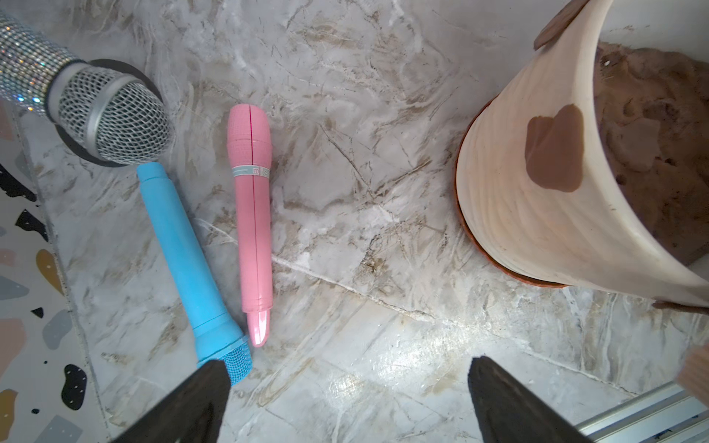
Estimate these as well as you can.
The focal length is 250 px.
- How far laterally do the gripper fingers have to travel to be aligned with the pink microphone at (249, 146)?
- left by 10.1cm
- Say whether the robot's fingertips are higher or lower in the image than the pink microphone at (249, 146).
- lower
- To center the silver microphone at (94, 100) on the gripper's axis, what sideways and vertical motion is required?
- left by 13.7cm, up by 8.7cm
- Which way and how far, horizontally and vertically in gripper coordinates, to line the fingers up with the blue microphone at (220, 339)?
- left by 12.7cm, down by 11.1cm
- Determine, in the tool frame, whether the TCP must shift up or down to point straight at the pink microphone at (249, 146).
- up
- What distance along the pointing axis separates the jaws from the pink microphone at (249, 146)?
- 19.8cm
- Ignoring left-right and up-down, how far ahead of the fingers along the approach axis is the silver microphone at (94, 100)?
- 8.6cm
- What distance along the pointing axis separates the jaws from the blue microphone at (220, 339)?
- 11.0cm
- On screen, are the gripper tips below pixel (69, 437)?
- no
